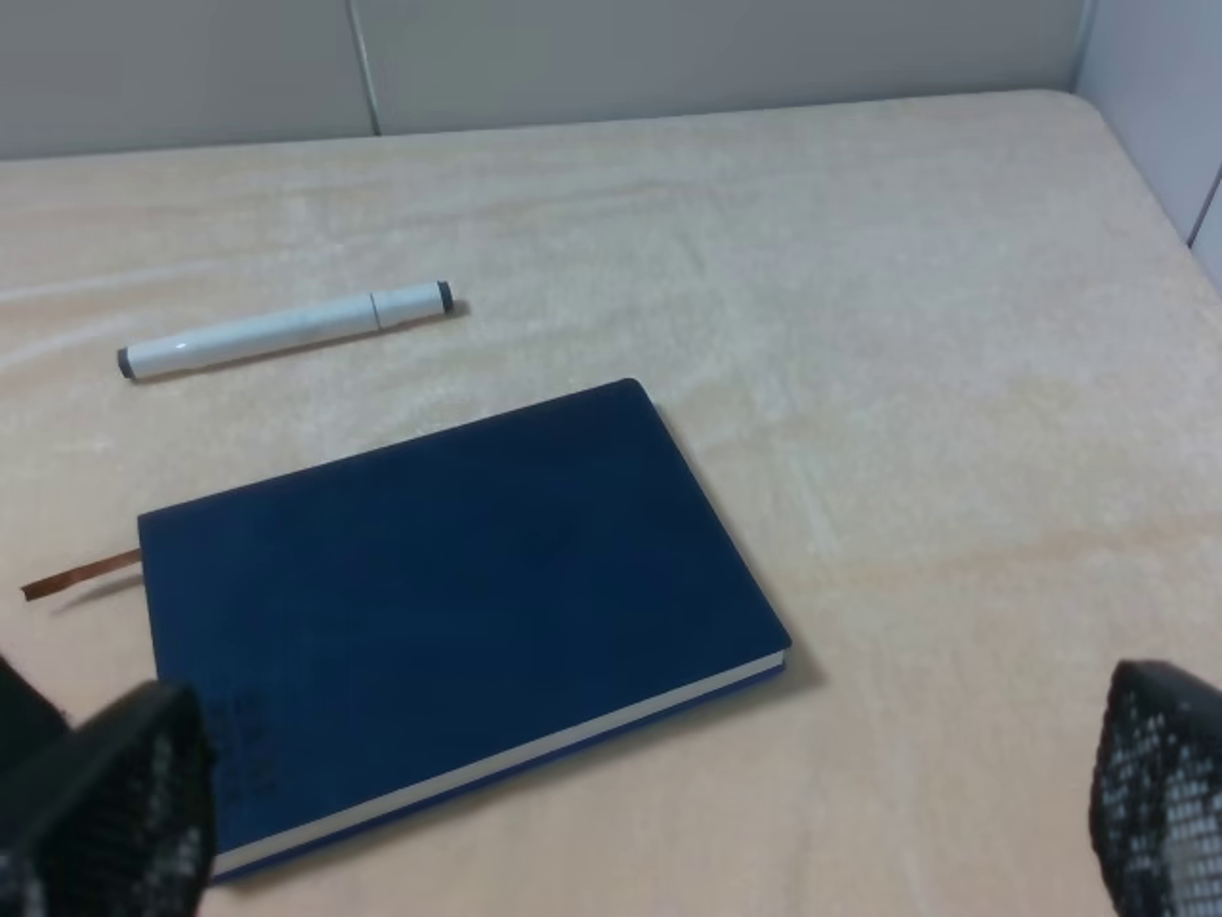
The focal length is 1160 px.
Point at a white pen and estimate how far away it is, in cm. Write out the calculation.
Position in the image: (367, 314)
Edge pixels: (118, 364), (451, 296)
Size in the image = √((451 − 118)² + (364 − 296)²) = 340 px
Actual size ≈ 14.8 cm
Depth = focal length × actual size / size in the image = 1160 × 14.8 / 340 = 50.5 cm
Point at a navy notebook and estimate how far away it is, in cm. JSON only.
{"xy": [409, 621], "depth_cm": 41.5}
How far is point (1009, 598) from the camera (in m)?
0.438
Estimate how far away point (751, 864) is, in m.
0.373
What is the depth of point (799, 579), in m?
0.445
